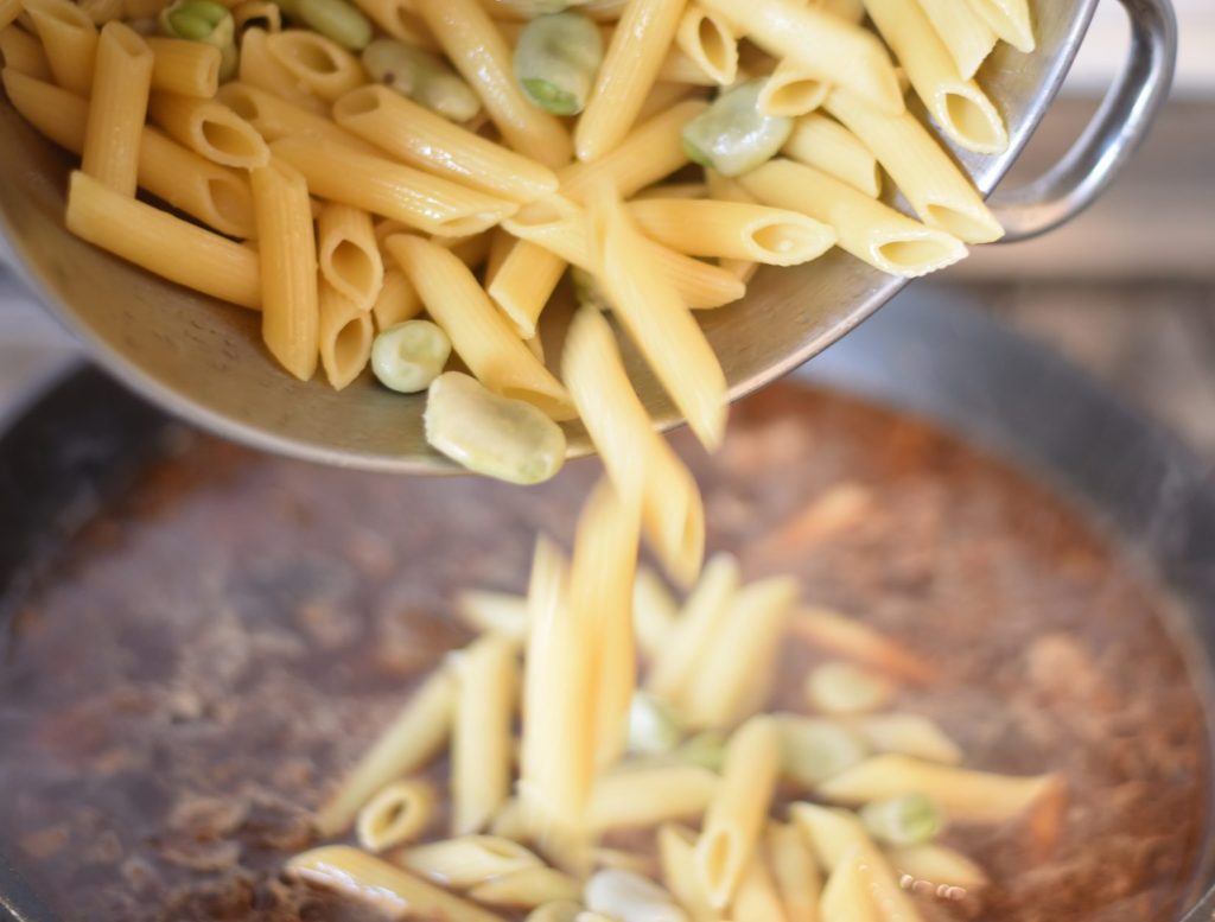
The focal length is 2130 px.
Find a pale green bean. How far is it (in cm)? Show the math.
Pixel: (491, 431)
Endpoints: (426, 399), (560, 465)
Size in the image = √((560 - 426)² + (465 - 399)²) = 149 px
Actual size ≈ 2.6 cm
Distance = focal length · actual size / size in the image = 2130 · 2.6 / 149 = 37.2 cm
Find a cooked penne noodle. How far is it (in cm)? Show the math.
Pixel: (634, 447)
Endpoints: (574, 318), (694, 576)
Size in the image = √((694 - 574)² + (576 - 318)²) = 285 px
Actual size ≈ 5.1 cm
Distance = focal length · actual size / size in the image = 2130 · 5.1 / 285 = 38.1 cm
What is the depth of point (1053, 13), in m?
0.367
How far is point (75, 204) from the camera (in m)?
0.362
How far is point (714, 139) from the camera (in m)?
0.396
